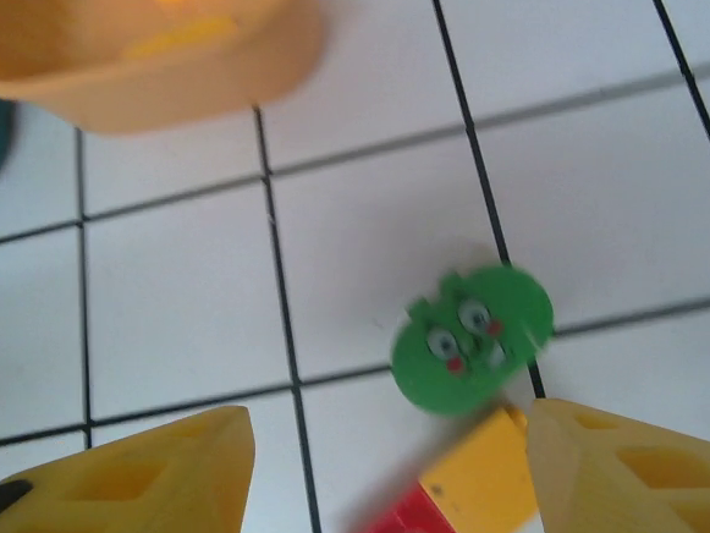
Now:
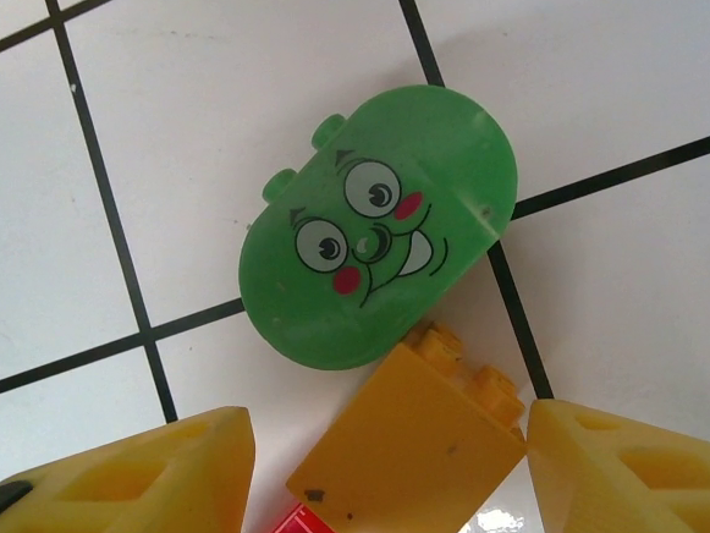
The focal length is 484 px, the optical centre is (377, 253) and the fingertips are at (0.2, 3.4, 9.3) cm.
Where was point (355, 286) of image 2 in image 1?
[459, 368]
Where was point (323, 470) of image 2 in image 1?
[442, 476]
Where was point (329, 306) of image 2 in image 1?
[443, 378]
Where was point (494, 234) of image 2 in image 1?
[537, 347]
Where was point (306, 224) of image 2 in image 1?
[433, 330]
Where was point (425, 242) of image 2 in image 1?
[500, 348]
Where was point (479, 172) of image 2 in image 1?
[533, 314]
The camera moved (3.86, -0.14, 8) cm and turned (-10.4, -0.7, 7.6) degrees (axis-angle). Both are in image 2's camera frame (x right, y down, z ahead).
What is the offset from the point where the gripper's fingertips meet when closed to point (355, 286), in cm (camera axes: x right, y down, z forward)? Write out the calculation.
Same point in image 1: (459, 368)
Lens distortion: small
Without the rotation = (459, 368) rotated by (10.4, 0.7, -7.6) degrees = (472, 267)
Disparity in x = 472 - 355 = 117 px
Pixels from centre = 472 - 377 = 95 px
Depth = (focal length · move right - pixels from centre · move ahead) / disparity = (484 · 3.86 - 95 · 8) / 117 = (1868.24 - 760) / 117 = 1108.24 / 117 = 9.5 cm
Right of the camera = (x - centre x) · depth / focal length = (355 - 377) · 9.5 / 484 = -0.4 cm
Down from the camera = (y - centre y) · depth / focal length = (286 - 253) · 9.5 / 484 = 0.6 cm
From the fingertips = (right, down, depth) - fingertips = (-0.4, 0.6, 9.5) - (0.2, 3.4, 9.3) = (-0.6, -2.8, 0.2) cm
Between the fingers? no
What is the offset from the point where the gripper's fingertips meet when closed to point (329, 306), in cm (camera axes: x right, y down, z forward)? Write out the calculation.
Same point in image 1: (443, 378)
Lens distortion: small
Without the rotation = (443, 378) rotated by (10.4, 0.7, -7.6) degrees = (457, 278)
Disparity in x = 457 - 329 = 128 px
Pixels from centre = 457 - 377 = 80 px
Depth = (focal length · move right - pixels from centre · move ahead) / disparity = (484 · 3.86 - 80 · 8) / 128 = (1868.24 - 640) / 128 = 1228.24 / 128 = 9.6 cm
Right of the camera = (x - centre x) · depth / focal length = (329 - 377) · 9.6 / 484 = -1.0 cm
Down from the camera = (y - centre y) · depth / focal length = (306 - 253) · 9.6 / 484 = 1.1 cm
From the fingertips = (right, down, depth) - fingertips = (-1.0, 1.1, 9.6) - (0.2, 3.4, 9.3) = (-1.2, -2.3, 0.3) cm
Between the fingers? no
